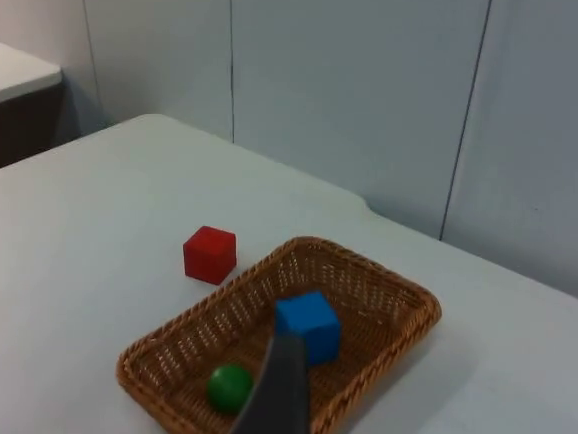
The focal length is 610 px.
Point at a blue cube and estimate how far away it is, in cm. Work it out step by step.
Location: (308, 325)
Edge pixels: (299, 296), (317, 364)
Apparent size = sqrt((317 - 299)^2 + (364 - 296)^2) = 70 px
True size: about 7.1 cm
Depth = focal length * true size / apparent size = 610 * 7.1 / 70 = 61.9 cm
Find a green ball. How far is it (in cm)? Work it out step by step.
Location: (229, 387)
Edge pixels: (216, 410), (241, 366)
Apparent size = sqrt((241 - 216)^2 + (410 - 366)^2) = 51 px
True size: about 4.5 cm
Depth = focal length * true size / apparent size = 610 * 4.5 / 51 = 53.8 cm
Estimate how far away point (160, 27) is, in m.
1.066
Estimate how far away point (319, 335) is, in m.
0.596
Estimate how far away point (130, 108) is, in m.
1.236
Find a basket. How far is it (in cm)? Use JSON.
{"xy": [169, 355], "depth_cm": 58.9}
